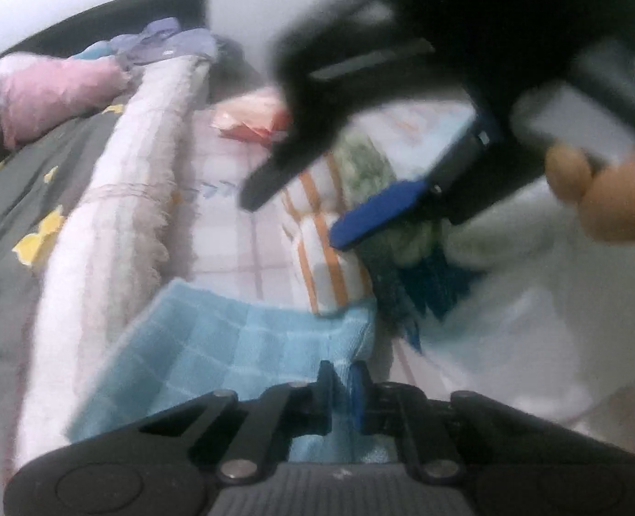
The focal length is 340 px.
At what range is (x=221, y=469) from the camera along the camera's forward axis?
5.6 cm

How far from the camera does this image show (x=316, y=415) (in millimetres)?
90

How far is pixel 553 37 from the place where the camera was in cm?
7.5

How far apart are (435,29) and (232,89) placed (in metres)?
1.942

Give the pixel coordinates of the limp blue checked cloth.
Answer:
[228, 338]

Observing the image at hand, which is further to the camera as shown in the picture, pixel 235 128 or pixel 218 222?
pixel 235 128

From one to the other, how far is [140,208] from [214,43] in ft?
4.260

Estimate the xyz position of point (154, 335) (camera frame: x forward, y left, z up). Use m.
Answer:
(0.160, 0.085, -0.038)

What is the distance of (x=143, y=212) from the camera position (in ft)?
0.758

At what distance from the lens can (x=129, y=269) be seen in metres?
0.185

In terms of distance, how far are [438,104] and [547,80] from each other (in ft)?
1.987

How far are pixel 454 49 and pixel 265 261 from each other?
0.676 feet

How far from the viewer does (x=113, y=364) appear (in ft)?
0.442

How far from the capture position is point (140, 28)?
1314 millimetres

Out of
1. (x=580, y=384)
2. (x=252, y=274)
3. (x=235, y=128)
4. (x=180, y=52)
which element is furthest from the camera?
(x=180, y=52)

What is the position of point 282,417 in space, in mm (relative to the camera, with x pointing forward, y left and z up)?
(80, 9, -40)

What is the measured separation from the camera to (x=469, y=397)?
0.086 m

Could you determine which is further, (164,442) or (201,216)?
(201,216)
